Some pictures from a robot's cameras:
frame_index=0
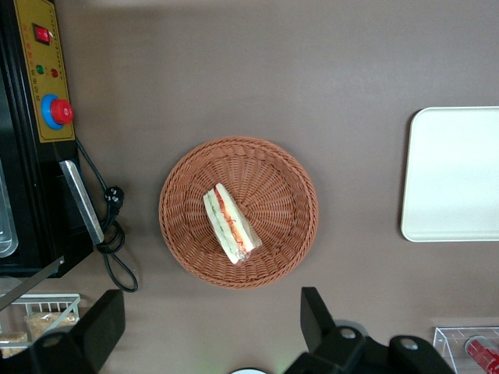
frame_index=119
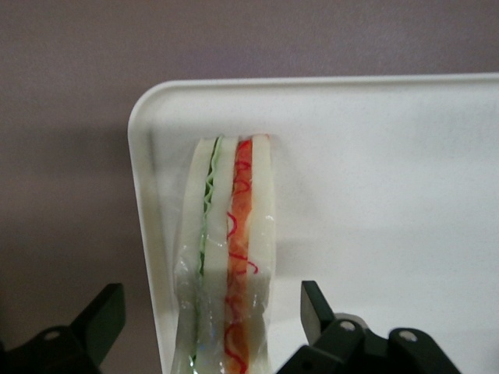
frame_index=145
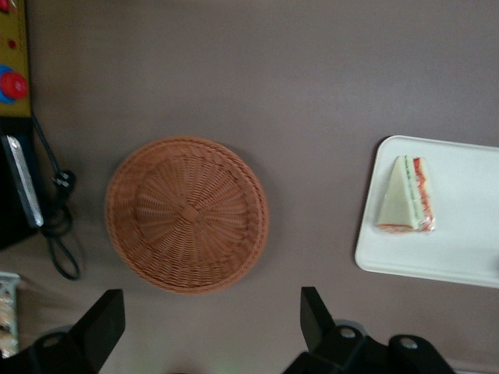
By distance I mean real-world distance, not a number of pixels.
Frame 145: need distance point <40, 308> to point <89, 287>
Around 12.6 cm
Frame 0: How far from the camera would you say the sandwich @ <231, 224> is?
Around 51.9 cm
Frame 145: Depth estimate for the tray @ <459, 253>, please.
Around 58.4 cm
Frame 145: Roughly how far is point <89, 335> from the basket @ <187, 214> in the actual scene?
Around 46.9 cm
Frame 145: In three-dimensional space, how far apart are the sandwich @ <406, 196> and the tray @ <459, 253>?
Around 16.8 cm
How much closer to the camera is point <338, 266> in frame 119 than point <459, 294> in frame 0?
41.7 cm
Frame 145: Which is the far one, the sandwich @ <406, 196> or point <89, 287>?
Point <89, 287>
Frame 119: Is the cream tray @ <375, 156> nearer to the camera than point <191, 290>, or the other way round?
Point <191, 290>
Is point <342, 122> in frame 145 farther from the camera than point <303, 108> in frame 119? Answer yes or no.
Yes
